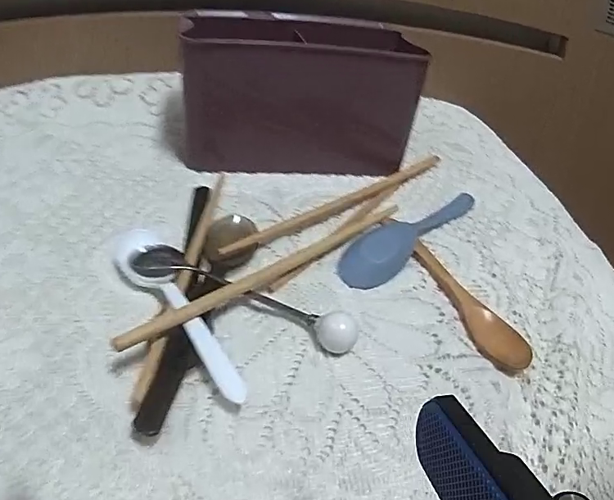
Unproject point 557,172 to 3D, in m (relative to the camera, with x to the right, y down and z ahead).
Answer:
(0.374, -0.109, 0.672)

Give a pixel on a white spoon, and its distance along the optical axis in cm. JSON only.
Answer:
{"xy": [204, 347], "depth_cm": 22.6}

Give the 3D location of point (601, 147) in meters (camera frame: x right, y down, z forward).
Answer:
(0.457, -0.148, 0.664)

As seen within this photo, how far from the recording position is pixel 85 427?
196 millimetres

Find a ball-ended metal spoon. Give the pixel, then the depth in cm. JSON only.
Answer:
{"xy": [282, 309], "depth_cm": 26.8}

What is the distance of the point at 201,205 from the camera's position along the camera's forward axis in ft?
1.095

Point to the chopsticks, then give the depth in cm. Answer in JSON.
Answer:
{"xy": [282, 257], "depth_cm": 29.1}

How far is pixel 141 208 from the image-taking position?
327mm

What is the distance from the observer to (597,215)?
2.461 feet

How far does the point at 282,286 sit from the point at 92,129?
9.66 inches

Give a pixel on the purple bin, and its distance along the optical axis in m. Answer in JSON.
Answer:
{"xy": [299, 102], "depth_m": 0.352}

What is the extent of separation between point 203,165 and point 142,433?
23.4cm

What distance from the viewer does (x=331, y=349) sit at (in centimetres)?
25.5

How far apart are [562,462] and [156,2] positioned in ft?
1.614

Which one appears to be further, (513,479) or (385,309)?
(385,309)

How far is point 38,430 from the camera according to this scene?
7.42 inches

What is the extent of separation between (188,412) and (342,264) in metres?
0.136

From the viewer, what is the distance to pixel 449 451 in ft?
0.319

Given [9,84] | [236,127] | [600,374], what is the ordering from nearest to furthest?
[600,374], [236,127], [9,84]

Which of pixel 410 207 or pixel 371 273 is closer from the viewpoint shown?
pixel 371 273

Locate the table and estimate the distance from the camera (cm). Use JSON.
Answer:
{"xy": [4, 216], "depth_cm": 29.7}

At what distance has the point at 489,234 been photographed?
0.367m

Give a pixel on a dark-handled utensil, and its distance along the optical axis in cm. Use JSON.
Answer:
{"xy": [172, 377], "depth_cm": 21.4}
